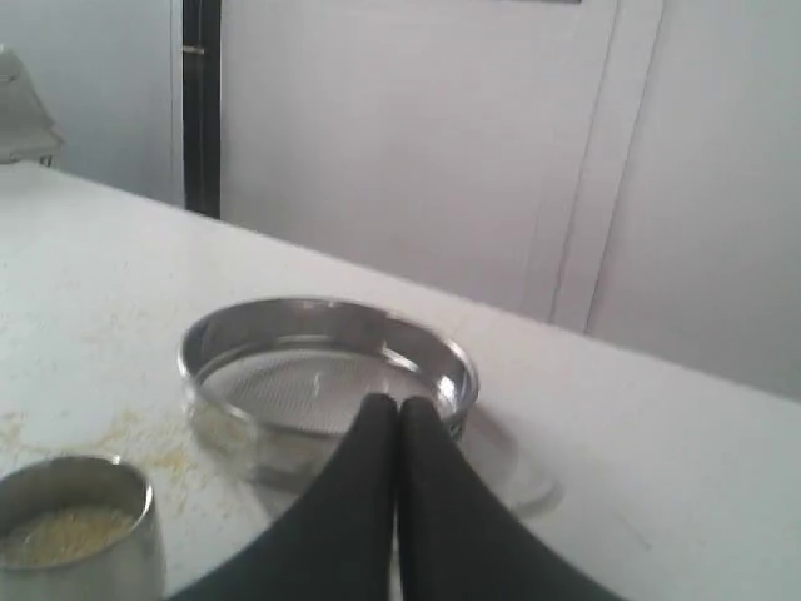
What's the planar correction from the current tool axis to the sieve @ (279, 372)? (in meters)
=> It's 0.093 m to the left and 0.179 m down in the gripper's frame.
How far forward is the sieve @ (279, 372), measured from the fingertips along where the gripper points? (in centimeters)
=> About 34.4 cm.
